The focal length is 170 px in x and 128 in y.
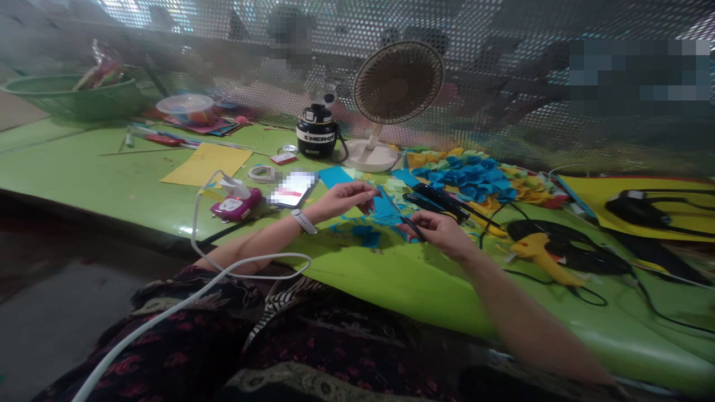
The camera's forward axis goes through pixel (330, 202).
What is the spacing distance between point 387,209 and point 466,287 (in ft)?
0.735

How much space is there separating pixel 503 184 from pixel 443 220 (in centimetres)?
33.8

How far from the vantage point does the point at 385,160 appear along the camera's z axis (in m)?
0.527

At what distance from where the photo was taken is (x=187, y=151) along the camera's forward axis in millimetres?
519

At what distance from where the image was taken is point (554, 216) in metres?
0.457

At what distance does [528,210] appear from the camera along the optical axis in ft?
1.561

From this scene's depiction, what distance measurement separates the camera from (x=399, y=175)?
0.518m

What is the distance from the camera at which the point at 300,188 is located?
0.431m

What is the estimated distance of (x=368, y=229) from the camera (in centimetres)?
34.2

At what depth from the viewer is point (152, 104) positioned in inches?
24.76

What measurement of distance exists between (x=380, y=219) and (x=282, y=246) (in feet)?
0.727

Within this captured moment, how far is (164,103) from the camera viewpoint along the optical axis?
1.807 feet

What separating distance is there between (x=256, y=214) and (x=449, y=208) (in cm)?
43.0

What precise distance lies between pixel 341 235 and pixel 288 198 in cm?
16.5

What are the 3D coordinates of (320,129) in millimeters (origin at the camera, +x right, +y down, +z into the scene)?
(-26, -262, 470)

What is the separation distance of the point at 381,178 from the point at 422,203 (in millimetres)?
145

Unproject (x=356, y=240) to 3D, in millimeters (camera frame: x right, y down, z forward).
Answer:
(53, 98, 346)

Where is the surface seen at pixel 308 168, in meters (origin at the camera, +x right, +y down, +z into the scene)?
(-0.063, -0.129, 0.496)
